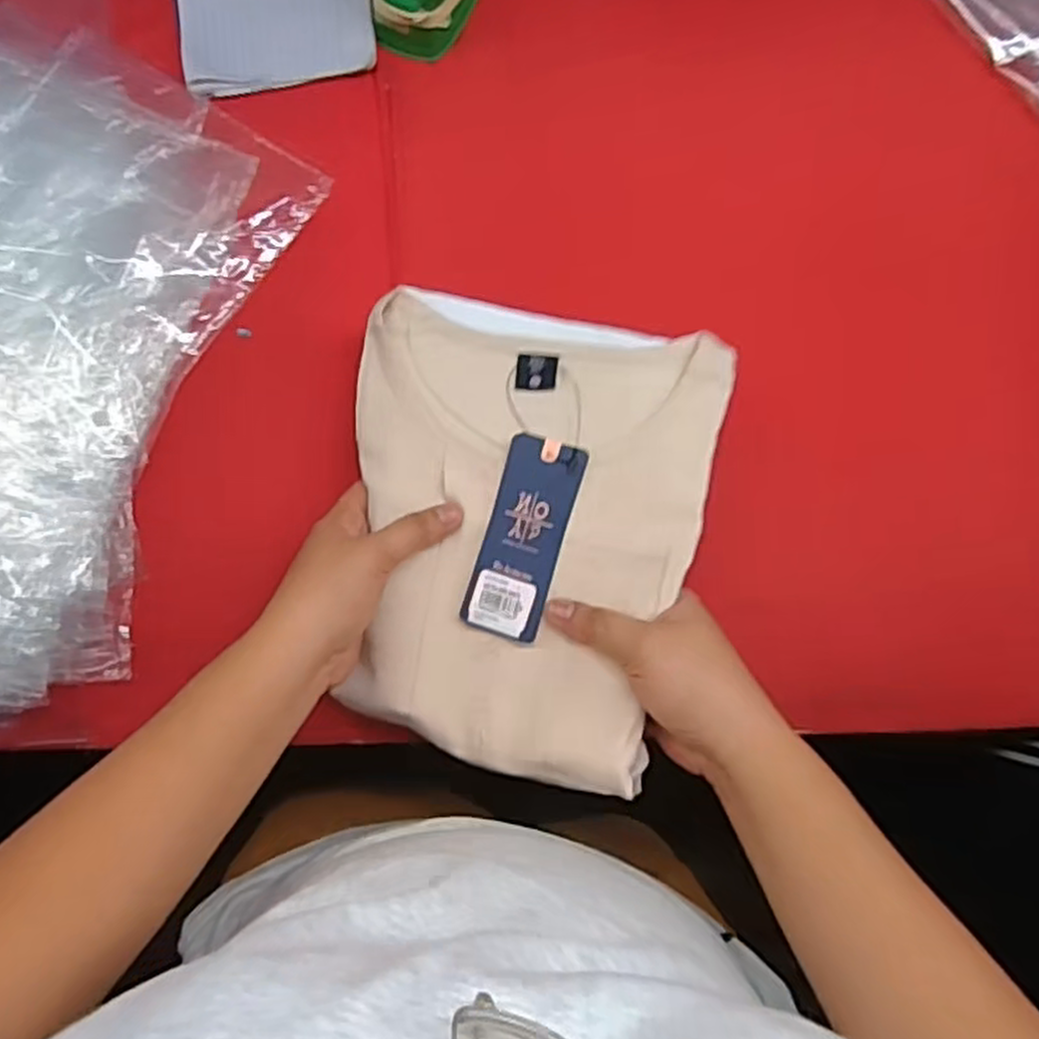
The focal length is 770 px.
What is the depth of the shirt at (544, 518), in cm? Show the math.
Edges: (560, 320), (472, 766)
Actual size ≈ 27.4 cm
Size in the image = √((560 − 472)² + (766 − 320)²) = 455 px
Distance = focal length × actual size / size in the image = 770 × 27.4 / 455 = 46.4 cm
